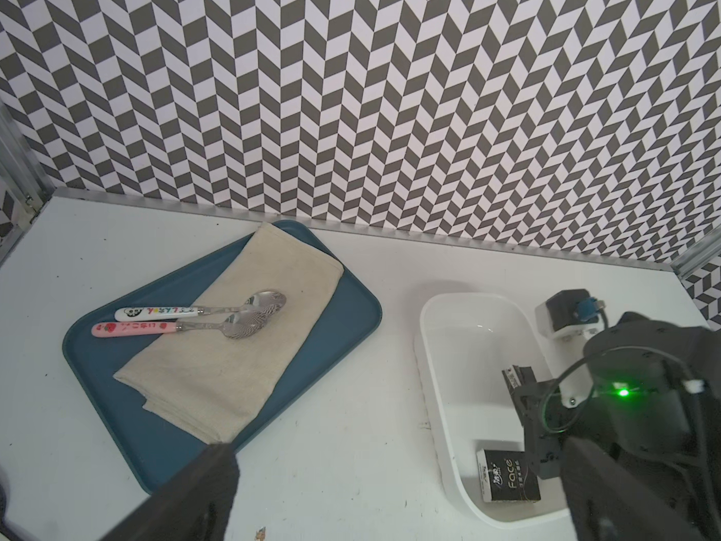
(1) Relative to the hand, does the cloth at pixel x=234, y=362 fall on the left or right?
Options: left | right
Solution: left
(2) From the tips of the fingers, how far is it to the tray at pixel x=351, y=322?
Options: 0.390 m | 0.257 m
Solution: 0.390 m
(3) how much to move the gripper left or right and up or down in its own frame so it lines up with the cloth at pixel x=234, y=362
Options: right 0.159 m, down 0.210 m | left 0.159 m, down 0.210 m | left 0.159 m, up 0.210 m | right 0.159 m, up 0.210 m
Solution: left 0.159 m, down 0.210 m
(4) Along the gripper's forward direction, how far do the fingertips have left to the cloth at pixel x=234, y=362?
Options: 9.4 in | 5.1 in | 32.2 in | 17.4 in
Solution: 9.4 in
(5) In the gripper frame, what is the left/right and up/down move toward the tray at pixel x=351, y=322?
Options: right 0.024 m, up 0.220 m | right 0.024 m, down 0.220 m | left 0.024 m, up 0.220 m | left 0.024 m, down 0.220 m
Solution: left 0.024 m, down 0.220 m
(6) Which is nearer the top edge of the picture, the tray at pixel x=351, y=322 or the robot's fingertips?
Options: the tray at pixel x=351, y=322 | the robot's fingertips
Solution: the tray at pixel x=351, y=322
